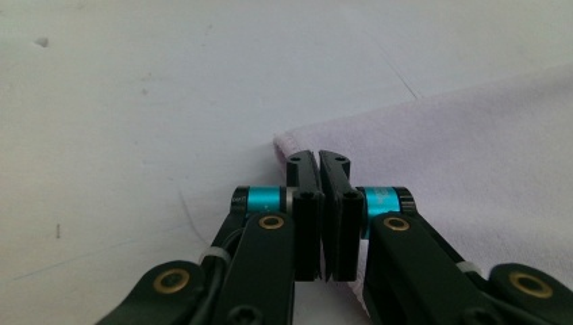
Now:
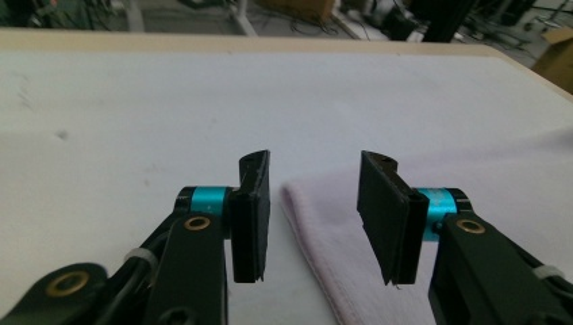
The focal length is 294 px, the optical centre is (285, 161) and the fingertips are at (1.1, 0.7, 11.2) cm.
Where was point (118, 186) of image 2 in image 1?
[115, 95]
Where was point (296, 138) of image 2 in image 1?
[301, 49]
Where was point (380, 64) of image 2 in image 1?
out of view
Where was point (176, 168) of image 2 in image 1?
[175, 78]
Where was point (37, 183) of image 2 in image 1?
[27, 93]
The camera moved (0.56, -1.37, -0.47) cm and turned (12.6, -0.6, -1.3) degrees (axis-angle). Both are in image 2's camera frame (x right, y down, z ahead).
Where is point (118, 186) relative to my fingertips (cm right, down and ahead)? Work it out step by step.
Same point in image 1: (115, 95)
Lens distortion: small
Without the rotation = (115, 95) rotated by (-12.6, 0.6, 1.3) degrees = (124, 157)
Disparity in y = 157 − 186 = -29 px
Pixels from centre = 157 − 161 = -4 px
Depth = (focal length × move down − pixels from centre × move ahead) ÷ disparity = (294 × (-1.37) − (-4) × (-0.47)) ÷ (-29) = (-402.78 − 1.88) ÷ (-29) = -404.66 ÷ (-29) = 14.0 cm
Right of the camera = (x − centre x) × depth ÷ focal length = (118 − 285) × 14.0 ÷ 294 = -8.0 cm
Down from the camera = (y − centre y) × depth ÷ focal length = (186 − 161) × 14.0 ÷ 294 = 1.2 cm
From the fingertips = (right, down, depth) − fingertips = (-8.0, 1.2, 14.0) − (1.1, 0.7, 11.2) = (-9.1, 0.5, 2.8) cm
Between the fingers? no
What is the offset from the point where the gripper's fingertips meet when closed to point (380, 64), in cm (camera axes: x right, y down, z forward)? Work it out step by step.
Same point in image 1: out of view, so can't triangulate
Depth by eye ≈ 31.4 cm
Right of the camera = (x − centre x) × depth ÷ focal length = (380 − 285) × 31.4 ÷ 294 = 10.1 cm
Down from the camera = (y − centre y) × depth ÷ focal length = (64 − 161) × 31.4 ÷ 294 = -10.4 cm
From the fingertips = (right, down, depth) − fingertips = (10.1, -10.4, 31.4) − (1.1, 0.7, 11.2) = (9.0, -11.1, 20.2) cm
Between the fingers? no
